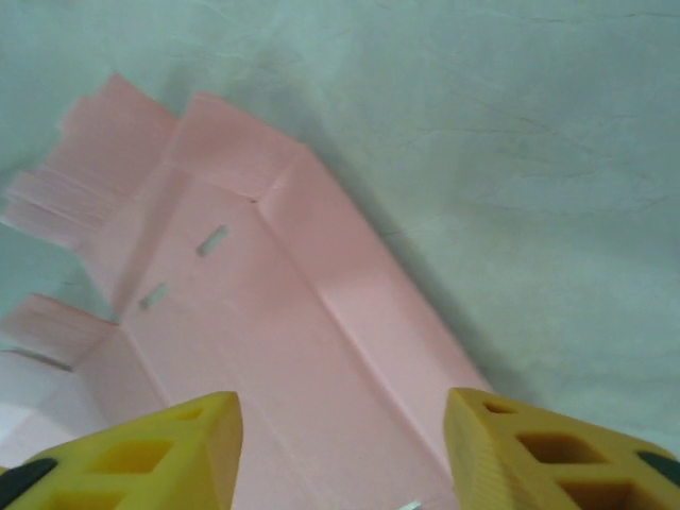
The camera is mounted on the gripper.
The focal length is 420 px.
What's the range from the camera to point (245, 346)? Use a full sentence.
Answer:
The camera sees point (245, 346) at a depth of 19.4 cm.
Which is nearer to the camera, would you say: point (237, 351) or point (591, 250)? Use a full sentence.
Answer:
In this photo, of point (237, 351) and point (591, 250), the one closer to the camera is point (591, 250).
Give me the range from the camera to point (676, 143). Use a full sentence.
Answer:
The distance between the lens and point (676, 143) is 13.9 cm.
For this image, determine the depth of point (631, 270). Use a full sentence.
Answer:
The estimated depth of point (631, 270) from the camera is 14.4 cm.
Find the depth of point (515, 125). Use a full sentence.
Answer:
The camera's distance to point (515, 125) comes out to 15.5 cm.
